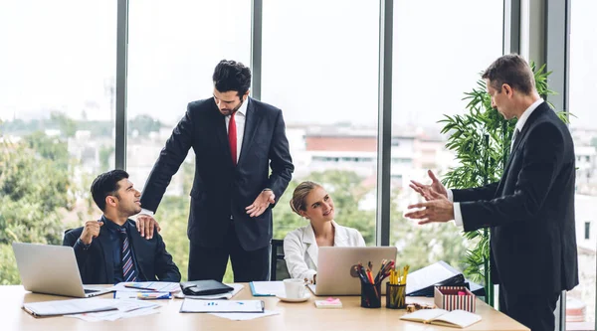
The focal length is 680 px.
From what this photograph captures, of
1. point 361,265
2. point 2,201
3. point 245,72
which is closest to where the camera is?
point 361,265

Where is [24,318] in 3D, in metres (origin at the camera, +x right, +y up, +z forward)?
(-0.93, -0.52, 2.32)

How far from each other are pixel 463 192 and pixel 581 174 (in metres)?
1.19

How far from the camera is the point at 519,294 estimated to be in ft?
8.86

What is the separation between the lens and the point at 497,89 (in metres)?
2.82

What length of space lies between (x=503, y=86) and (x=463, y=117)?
160 centimetres

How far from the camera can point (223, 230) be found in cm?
354

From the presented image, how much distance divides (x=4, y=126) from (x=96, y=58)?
68cm

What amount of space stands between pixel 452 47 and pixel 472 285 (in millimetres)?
2004

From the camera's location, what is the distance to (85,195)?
4.18 meters

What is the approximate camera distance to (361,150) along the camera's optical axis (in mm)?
4422

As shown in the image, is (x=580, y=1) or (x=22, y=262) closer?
(x=22, y=262)

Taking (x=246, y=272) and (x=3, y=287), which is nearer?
(x=3, y=287)

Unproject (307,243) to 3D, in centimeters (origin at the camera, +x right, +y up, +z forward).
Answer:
(5, -38, 335)

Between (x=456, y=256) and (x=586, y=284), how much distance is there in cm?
90

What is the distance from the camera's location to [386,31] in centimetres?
438

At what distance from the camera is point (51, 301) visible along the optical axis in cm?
254

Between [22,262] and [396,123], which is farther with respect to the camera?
[396,123]

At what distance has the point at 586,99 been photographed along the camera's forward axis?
390 cm

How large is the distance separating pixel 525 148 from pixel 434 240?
1.92 meters

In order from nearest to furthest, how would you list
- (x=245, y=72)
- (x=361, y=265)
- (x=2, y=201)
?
(x=361, y=265) → (x=245, y=72) → (x=2, y=201)

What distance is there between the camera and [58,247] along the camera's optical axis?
253cm

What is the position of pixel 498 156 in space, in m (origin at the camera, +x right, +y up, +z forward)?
(1.14, 0.05, 3.88)
